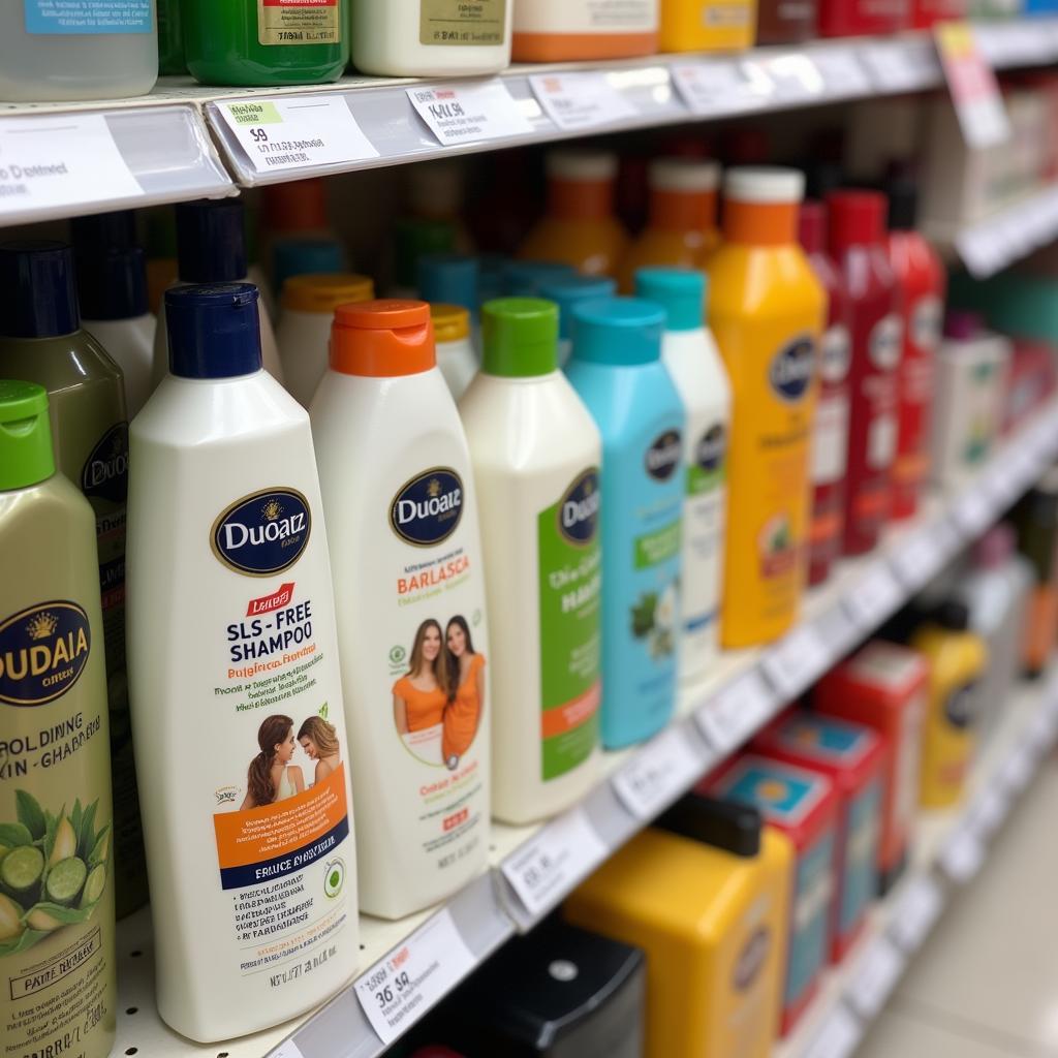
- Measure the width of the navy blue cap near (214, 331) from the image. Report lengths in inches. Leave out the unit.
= 1
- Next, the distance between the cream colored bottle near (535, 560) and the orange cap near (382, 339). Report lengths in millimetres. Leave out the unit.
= 124
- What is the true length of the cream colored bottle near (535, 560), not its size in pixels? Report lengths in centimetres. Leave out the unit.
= 20
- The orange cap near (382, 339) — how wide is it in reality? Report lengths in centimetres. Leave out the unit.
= 3
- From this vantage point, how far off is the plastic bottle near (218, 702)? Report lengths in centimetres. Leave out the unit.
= 61
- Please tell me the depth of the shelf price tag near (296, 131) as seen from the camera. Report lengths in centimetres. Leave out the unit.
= 61
